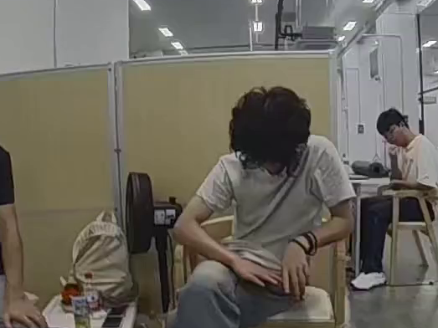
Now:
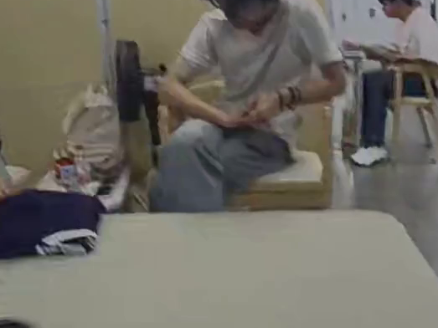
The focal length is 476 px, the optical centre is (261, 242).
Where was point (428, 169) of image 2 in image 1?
[425, 290]
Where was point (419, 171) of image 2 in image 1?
[416, 293]
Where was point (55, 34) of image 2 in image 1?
[67, 159]
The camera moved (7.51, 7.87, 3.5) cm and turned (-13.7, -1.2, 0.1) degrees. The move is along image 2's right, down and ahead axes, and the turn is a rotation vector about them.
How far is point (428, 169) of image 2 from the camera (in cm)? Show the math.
In image 1: (425, 290)
Lens distortion: too large to triangulate
Depth by eye ≈ 309.6 cm
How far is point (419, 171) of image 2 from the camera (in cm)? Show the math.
In image 1: (416, 293)
Lens distortion: too large to triangulate
Depth by eye ≈ 306.5 cm
